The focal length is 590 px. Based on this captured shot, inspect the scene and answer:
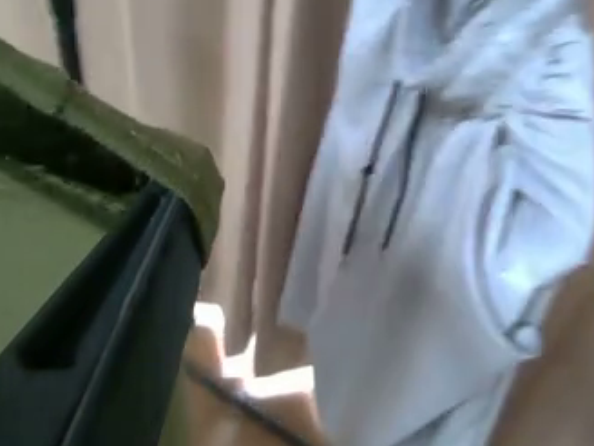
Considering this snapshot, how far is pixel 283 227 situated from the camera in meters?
0.943

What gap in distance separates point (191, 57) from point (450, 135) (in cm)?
67.2

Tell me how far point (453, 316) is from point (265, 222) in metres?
0.624

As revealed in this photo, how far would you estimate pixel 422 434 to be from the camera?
0.464 metres

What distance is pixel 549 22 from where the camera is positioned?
0.259m

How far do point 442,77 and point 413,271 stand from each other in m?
0.135

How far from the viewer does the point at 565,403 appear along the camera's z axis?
81.7 centimetres

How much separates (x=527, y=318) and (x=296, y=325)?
2.718 ft

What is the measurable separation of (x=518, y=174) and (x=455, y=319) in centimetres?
10.3

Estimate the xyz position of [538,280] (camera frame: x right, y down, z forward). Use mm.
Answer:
(121, 29, 281)

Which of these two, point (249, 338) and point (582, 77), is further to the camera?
point (249, 338)

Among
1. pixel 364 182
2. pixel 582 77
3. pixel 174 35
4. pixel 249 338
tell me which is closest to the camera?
pixel 582 77

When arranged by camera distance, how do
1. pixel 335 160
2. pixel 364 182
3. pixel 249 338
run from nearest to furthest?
pixel 364 182 < pixel 335 160 < pixel 249 338

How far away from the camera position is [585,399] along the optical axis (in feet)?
2.584

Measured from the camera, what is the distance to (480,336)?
1.046 ft

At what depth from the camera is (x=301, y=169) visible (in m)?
0.852

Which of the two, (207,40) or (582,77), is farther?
(207,40)

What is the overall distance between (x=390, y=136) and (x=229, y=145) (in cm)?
56.4

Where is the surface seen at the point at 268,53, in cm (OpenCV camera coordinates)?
(-3.2, -21.4, 75.8)

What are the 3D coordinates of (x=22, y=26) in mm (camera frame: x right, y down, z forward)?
(-485, -354, 1146)

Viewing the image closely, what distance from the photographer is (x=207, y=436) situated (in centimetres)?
112.8

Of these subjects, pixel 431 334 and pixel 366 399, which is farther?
pixel 366 399

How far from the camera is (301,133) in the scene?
80.3 centimetres
